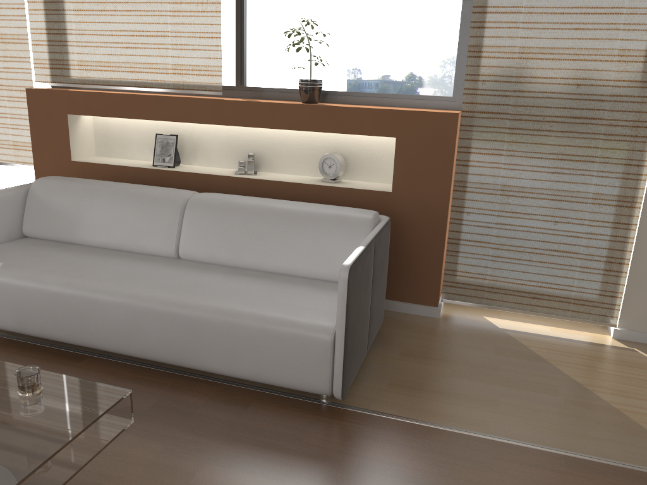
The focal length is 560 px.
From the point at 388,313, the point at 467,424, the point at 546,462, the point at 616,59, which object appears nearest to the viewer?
the point at 546,462

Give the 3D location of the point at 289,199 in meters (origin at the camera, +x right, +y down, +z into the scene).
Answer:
(-0.21, -0.27, 3.46)

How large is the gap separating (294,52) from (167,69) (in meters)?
0.82

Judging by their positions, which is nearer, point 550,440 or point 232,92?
point 550,440

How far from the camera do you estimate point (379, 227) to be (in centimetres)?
275

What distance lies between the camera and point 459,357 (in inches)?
114

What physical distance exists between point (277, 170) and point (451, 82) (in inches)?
48.3

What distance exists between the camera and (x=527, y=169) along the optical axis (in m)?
3.09

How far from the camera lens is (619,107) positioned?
2.88 m

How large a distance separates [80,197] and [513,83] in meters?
2.51

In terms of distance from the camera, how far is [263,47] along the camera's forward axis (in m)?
3.62

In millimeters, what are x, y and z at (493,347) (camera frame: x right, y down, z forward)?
(912, 566, 3013)

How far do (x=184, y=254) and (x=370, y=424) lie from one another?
4.54 feet

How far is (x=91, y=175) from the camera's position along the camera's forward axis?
3854 millimetres

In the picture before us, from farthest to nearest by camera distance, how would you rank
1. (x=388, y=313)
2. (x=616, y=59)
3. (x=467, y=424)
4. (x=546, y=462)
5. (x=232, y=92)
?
(x=232, y=92)
(x=388, y=313)
(x=616, y=59)
(x=467, y=424)
(x=546, y=462)

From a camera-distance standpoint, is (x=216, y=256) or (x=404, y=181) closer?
(x=216, y=256)

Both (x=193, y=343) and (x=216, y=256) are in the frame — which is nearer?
(x=193, y=343)

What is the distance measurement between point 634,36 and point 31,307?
3240mm

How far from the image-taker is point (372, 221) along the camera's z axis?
281 centimetres

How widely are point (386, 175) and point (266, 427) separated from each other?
5.94 ft

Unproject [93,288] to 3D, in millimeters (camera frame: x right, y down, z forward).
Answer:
(-1066, 215, 2600)

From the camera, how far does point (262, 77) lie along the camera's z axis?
3.68m

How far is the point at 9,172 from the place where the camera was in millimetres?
4508
